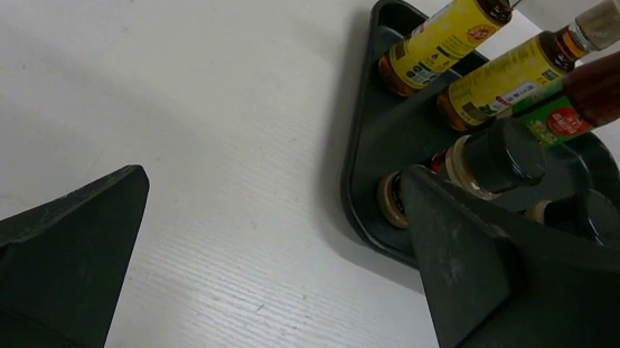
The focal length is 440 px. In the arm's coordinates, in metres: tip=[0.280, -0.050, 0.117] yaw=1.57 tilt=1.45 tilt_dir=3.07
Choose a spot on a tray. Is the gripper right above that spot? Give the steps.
Tray: pixel (397, 132)
Going straight down, the gripper lands at: (173, 250)
Offset right in the image ≈ 0.168 m
Offset up in the image ≈ 0.117 m
Image right, in the arm's axes = (cos(yaw), sin(yaw)) = (cos(1.57), sin(1.57)) = (0.001, 1.000)
Image up, in the arm's axes = (-sin(yaw), cos(yaw)) = (-1.000, 0.001)
Move = offset right × image right + offset up × image up = 0.168 × (0.001, 1.000) + 0.117 × (-1.000, 0.001) = (-0.117, 0.168) m
Target = tip + move = (0.280, -0.050) + (-0.117, 0.168) = (0.163, 0.118) m
Distance to move = √((-0.117)² + 0.168²) = 0.205 m
Lined up (within 0.02 m)? 0.205 ≥ 0.02, so no
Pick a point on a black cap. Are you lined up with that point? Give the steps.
Black cap: pixel (504, 157)
Going straight down, the gripper lands at: (173, 250)
Offset right in the image ≈ 0.139 m
Offset up in the image ≈ 0.043 m
Image right, in the arm's axes = (cos(yaw), sin(yaw)) = (cos(1.57), sin(1.57)) = (0.001, 1.000)
Image up, in the arm's axes = (-sin(yaw), cos(yaw)) = (-1.000, 0.001)
Move = offset right × image right + offset up × image up = 0.139 × (0.001, 1.000) + 0.043 × (-1.000, 0.001) = (-0.043, 0.139) m
Target = tip + move = (0.280, -0.050) + (-0.043, 0.139) = (0.237, 0.089) m
Distance to move = √((-0.043)² + 0.139²) = 0.145 m
Lined up (within 0.02 m)? 0.145 ≥ 0.02, so no
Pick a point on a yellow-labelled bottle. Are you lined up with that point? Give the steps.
Yellow-labelled bottle: pixel (452, 34)
Going straight down, the gripper lands at: (173, 250)
Offset right in the image ≈ 0.158 m
Offset up in the image ≈ 0.158 m
Image right, in the arm's axes = (cos(yaw), sin(yaw)) = (cos(1.57), sin(1.57)) = (0.001, 1.000)
Image up, in the arm's axes = (-sin(yaw), cos(yaw)) = (-1.000, 0.001)
Move = offset right × image right + offset up × image up = 0.158 × (0.001, 1.000) + 0.158 × (-1.000, 0.001) = (-0.158, 0.158) m
Target = tip + move = (0.280, -0.050) + (-0.158, 0.158) = (0.122, 0.108) m
Distance to move = √((-0.158)² + 0.158²) = 0.223 m
Lined up (within 0.02 m)? 0.223 ≥ 0.02, so no
